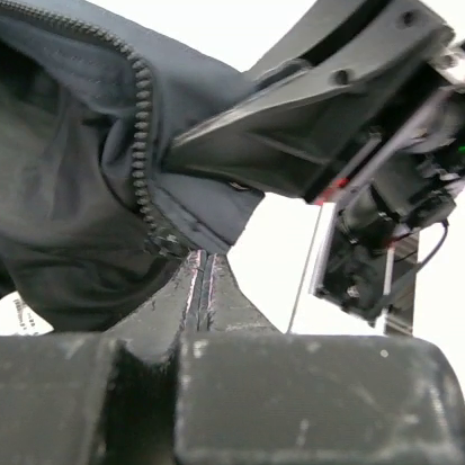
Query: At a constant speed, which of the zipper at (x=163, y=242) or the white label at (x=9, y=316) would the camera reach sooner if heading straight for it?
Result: The zipper
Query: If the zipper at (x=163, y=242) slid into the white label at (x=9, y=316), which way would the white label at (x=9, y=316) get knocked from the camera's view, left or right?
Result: Left
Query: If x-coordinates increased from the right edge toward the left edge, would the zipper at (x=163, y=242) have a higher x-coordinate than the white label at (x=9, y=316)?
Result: No
